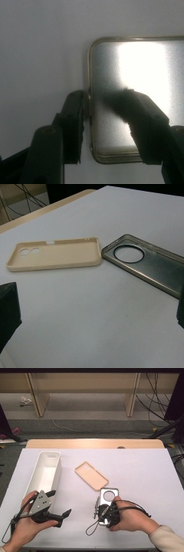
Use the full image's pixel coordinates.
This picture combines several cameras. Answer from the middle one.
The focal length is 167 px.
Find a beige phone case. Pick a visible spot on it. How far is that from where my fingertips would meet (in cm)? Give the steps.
Where the fingertips would meet: pixel (99, 287), depth ≈ 11.4 cm
Beige phone case: pixel (54, 254), depth ≈ 31.8 cm
Forward = object depth - fingertip depth = 31.8 - 11.4 = 20.4 cm
Right of the fingertips ≈ -6.7 cm
Down from the fingertips ≈ -4.9 cm
Total distance = √(forward² + right² + down²) = √(20.4² + (-6.7)² + (-4.9)²) = 22.0 cm
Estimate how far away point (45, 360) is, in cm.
17.4
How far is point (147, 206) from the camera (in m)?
0.450
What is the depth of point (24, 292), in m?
0.250
